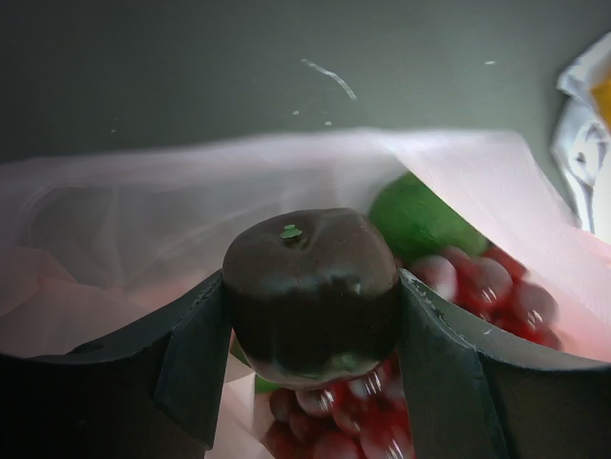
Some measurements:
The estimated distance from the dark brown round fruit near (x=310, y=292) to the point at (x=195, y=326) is 1.3 inches.
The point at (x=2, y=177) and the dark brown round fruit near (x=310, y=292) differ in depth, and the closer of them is the dark brown round fruit near (x=310, y=292).
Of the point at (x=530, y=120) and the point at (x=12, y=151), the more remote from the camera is the point at (x=530, y=120).
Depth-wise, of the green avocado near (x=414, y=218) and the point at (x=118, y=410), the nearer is the point at (x=118, y=410).
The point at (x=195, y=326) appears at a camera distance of 3.9 inches.
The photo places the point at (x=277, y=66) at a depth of 8.6 inches.
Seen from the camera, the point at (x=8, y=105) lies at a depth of 7.2 inches.
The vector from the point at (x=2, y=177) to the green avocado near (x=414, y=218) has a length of 8.1 inches.
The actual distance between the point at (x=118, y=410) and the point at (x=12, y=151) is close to 7.2 inches.
